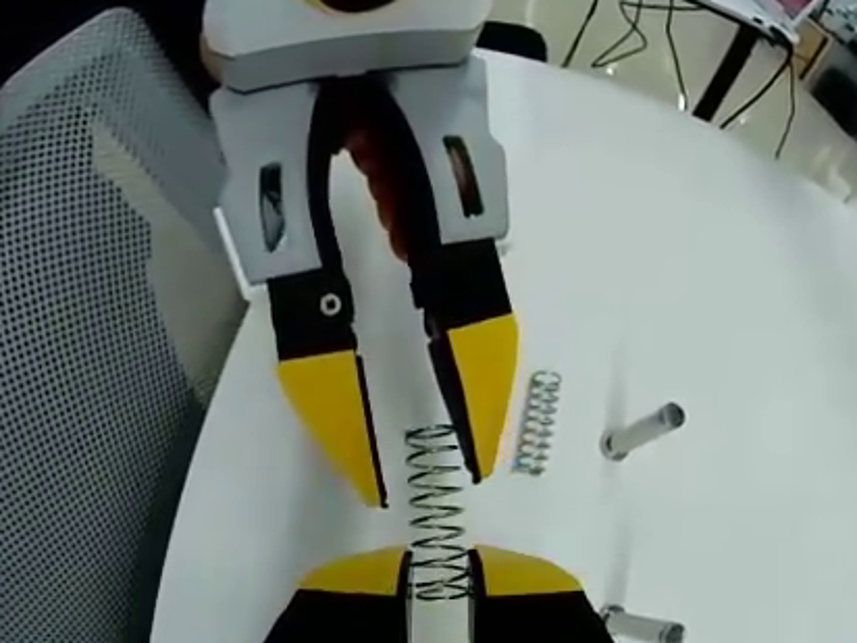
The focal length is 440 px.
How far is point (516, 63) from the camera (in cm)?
37.5
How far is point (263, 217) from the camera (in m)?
0.110
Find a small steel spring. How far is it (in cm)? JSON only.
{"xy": [543, 386], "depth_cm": 22.0}
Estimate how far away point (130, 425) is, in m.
0.195
